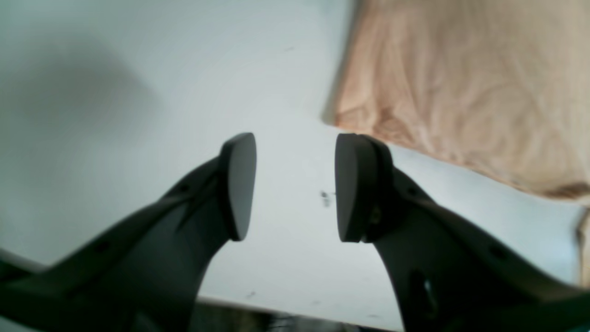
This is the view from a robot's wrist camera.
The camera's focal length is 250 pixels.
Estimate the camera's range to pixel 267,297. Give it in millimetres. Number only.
199
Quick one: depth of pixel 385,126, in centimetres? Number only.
22.0
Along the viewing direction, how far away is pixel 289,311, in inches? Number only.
8.1
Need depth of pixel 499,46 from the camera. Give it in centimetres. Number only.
25.4
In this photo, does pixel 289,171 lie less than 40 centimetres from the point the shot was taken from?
yes
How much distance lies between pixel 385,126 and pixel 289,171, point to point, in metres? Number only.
0.094
